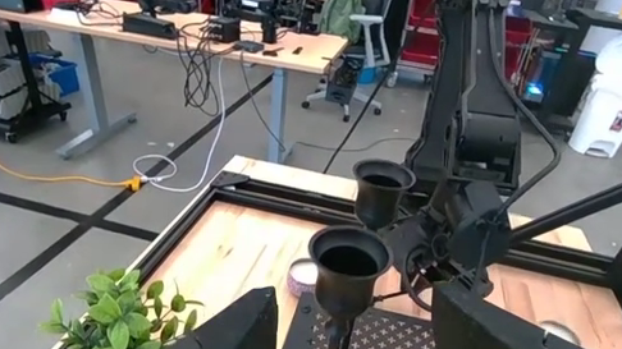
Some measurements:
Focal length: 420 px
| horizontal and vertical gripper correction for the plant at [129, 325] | left 0.170 m / down 0.137 m |
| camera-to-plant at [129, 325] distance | 0.347 m |
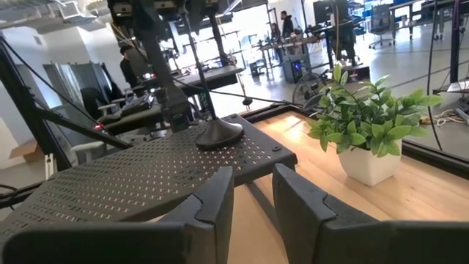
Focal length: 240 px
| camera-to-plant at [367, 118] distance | 0.325 m |
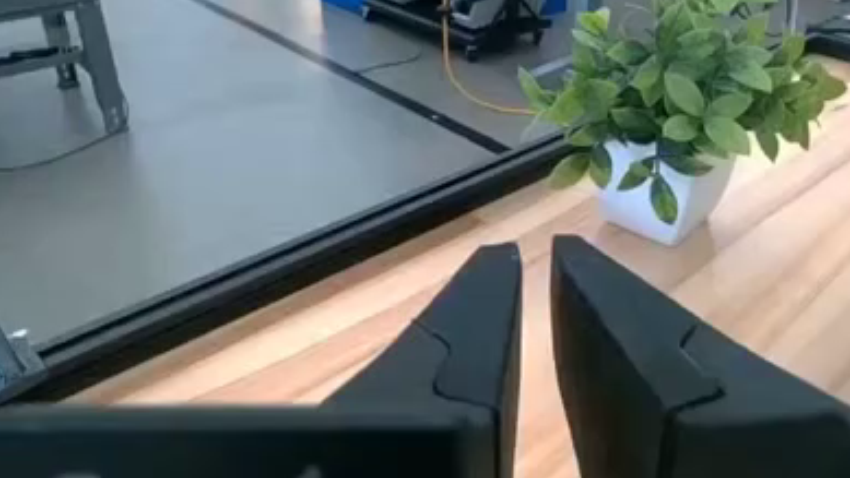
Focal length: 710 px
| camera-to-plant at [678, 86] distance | 0.345 m |
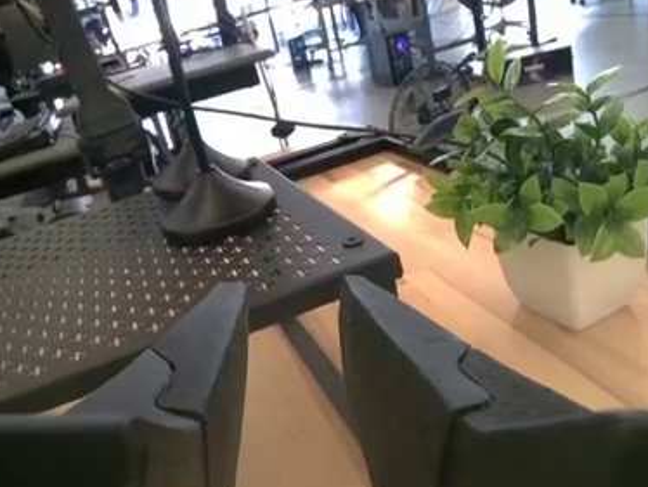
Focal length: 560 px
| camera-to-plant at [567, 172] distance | 0.324 m |
